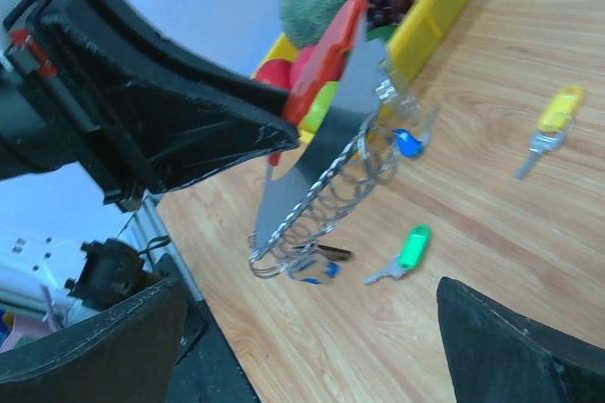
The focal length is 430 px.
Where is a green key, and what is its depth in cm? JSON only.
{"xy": [415, 245], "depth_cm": 39.9}
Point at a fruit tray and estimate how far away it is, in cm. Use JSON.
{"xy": [430, 19], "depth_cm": 46.6}
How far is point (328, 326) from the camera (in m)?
0.433
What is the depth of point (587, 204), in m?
0.323
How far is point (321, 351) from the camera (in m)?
0.427
